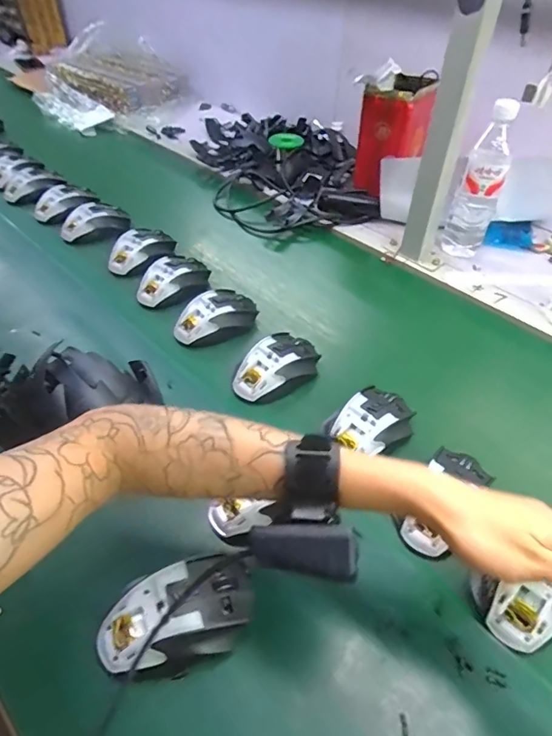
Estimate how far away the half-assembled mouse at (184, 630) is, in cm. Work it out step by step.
Edges: (96, 655), (251, 584)
Real size ≈ 13.1 cm
Size in pixels = √((251 - 96)² + (655 - 584)²) = 170 px
Focal length ≈ 470 px
Distance from the camera = focal length × real size / size in pixels = 470 × 13.1 / 170 = 36.2 cm
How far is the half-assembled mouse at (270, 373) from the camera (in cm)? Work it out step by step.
Edges: (233, 392), (312, 344)
Real size ≈ 11.1 cm
Size in pixels = √((312 - 233)² + (392 - 344)²) = 92 px
Distance from the camera = focal length × real size / size in pixels = 470 × 11.1 / 92 = 56.7 cm
